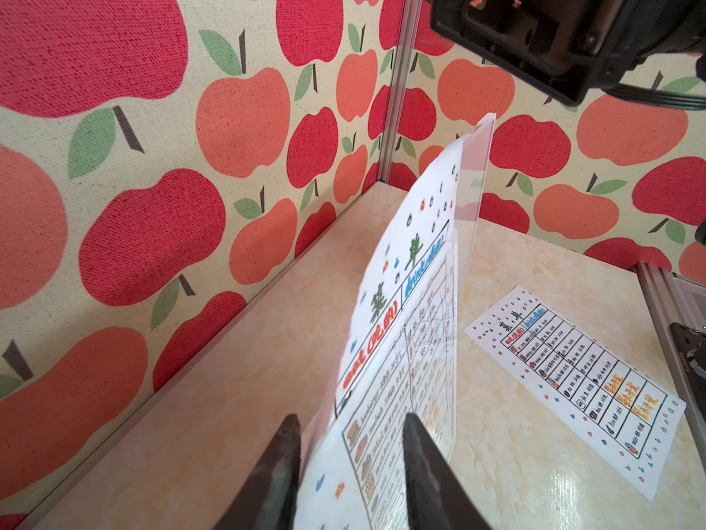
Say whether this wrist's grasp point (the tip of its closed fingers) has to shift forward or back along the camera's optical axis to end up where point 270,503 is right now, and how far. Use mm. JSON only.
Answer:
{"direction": "back", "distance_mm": 32}

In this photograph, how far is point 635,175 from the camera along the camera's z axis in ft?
2.25

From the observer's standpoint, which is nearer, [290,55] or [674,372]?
[290,55]

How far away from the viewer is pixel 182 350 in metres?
0.44

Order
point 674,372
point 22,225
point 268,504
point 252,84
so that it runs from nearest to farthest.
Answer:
1. point 268,504
2. point 22,225
3. point 252,84
4. point 674,372

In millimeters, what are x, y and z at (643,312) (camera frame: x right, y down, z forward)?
(623, 95, 637)

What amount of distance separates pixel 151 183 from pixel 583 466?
638mm

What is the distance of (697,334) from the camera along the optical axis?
0.59 m

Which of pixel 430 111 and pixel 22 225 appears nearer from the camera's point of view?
pixel 22 225

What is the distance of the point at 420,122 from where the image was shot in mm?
842

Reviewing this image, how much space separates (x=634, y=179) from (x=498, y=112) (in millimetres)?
344

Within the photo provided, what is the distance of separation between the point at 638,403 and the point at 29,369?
80.1 cm

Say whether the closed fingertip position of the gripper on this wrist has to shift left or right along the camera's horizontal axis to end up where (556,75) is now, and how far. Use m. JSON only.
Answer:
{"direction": "right", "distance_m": 0.091}

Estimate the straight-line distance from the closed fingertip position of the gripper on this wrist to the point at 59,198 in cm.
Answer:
31.7

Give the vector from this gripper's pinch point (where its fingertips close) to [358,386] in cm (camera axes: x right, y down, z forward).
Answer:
(0.2, -0.9, 0.9)

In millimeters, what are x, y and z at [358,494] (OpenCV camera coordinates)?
(2, 84, 118)

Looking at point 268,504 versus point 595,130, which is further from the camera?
point 595,130

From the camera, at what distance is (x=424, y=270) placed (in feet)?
0.48

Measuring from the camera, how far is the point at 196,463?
1.179 feet

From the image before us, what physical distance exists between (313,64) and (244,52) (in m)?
0.16

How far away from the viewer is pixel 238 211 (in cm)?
45.1

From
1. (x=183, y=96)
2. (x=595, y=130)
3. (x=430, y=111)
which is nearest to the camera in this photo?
(x=183, y=96)

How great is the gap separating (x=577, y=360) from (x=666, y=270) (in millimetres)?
481

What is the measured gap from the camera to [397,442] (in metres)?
0.15

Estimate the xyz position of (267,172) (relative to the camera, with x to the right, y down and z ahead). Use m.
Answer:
(-0.139, -0.140, 0.479)

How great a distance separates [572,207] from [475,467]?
0.69 metres

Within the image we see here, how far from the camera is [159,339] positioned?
0.40m
